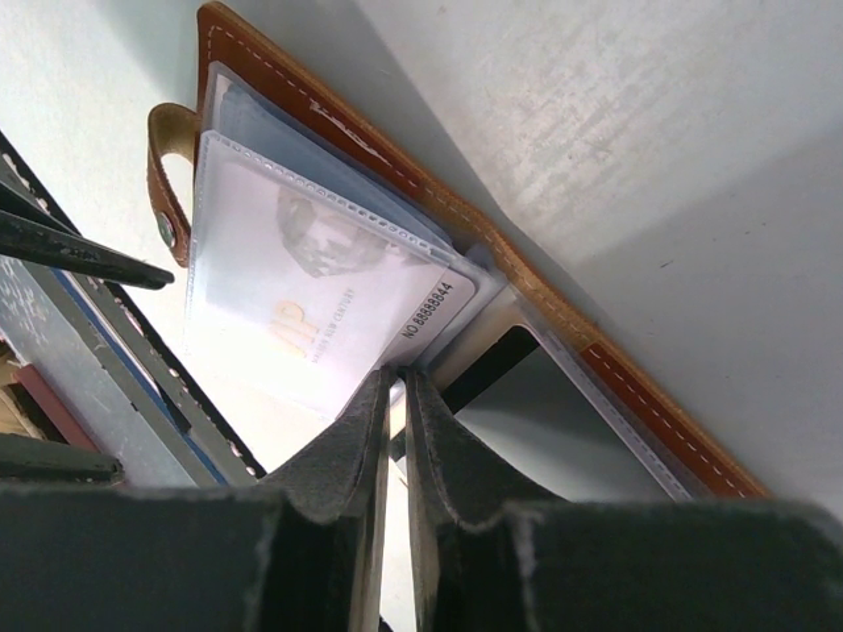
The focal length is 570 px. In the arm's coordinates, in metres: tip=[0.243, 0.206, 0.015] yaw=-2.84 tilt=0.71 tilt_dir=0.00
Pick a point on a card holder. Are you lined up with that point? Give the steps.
Card holder: at (233, 45)
Spot straight below the gripper: (411, 368)
Gap right in the picture ~ -0.037 m
Gap up in the picture ~ 0.077 m
Picture right, in the arm's axes = (cos(yaw), sin(yaw)) = (cos(-2.84), sin(-2.84)) = (-0.955, -0.297)
Picture up, in the arm's axes = (-sin(yaw), cos(yaw)) = (0.297, -0.955)
Move = gap right * picture right + gap up * picture up = -0.037 * (-0.955, -0.297) + 0.077 * (0.297, -0.955) = (0.058, -0.063) m
New position = tip + move = (0.243, 0.206) + (0.058, -0.063) = (0.301, 0.143) m
Length of the move = sqrt(0.058**2 + (-0.063)**2) = 0.086 m
Lined up (within 0.02 m)? 0.086 >= 0.02, so no
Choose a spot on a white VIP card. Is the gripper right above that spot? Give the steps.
White VIP card: at (315, 277)
Spot straight below the gripper: (411, 368)
Gap right in the picture ~ -0.012 m
Gap up in the picture ~ 0.035 m
Picture right, in the arm's axes = (cos(yaw), sin(yaw)) = (cos(-2.84), sin(-2.84)) = (-0.955, -0.297)
Picture up, in the arm's axes = (-sin(yaw), cos(yaw)) = (0.297, -0.955)
Move = gap right * picture right + gap up * picture up = -0.012 * (-0.955, -0.297) + 0.035 * (0.297, -0.955) = (0.022, -0.030) m
New position = tip + move = (0.243, 0.206) + (0.022, -0.030) = (0.265, 0.176) m
Length of the move = sqrt(0.022**2 + (-0.030)**2) = 0.037 m
Lined up (within 0.02 m)? 0.037 >= 0.02, so no
